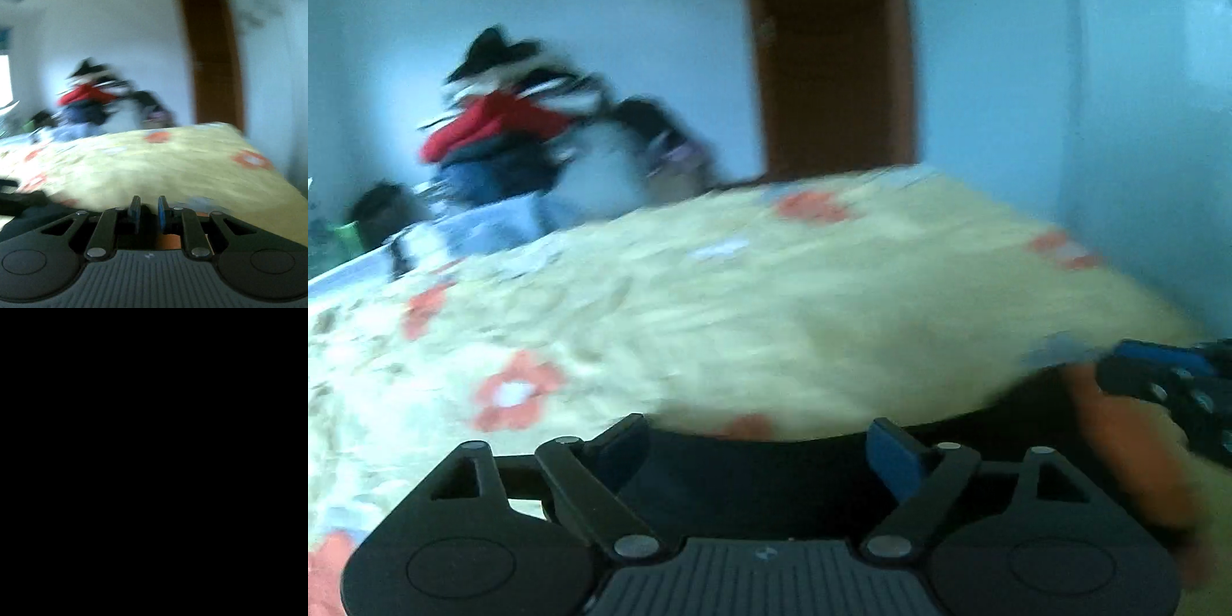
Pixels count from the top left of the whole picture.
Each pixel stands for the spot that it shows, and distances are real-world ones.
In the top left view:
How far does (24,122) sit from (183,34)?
287.8cm

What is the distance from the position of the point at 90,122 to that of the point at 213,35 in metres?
2.015

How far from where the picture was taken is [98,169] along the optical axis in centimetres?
52.0

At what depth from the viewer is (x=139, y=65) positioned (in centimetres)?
230.9

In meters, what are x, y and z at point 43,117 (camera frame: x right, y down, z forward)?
(-1.880, -0.638, 2.572)

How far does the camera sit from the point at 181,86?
2.365 meters

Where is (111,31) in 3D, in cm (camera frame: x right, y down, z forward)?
(-62.2, -184.1, 213.1)

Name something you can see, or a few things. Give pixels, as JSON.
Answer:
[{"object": "pants", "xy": [33, 208]}]

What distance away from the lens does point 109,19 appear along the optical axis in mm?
2057

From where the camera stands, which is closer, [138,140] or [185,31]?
[138,140]

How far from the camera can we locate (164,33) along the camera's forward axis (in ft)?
6.903

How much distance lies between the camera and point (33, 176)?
1.767 ft

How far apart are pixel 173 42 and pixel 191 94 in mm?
824

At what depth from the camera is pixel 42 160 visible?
68.9 cm

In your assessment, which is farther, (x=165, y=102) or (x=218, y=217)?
(x=165, y=102)

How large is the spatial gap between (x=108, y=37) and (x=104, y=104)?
1127mm

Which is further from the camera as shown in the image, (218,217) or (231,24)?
(231,24)

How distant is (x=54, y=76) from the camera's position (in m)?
2.411
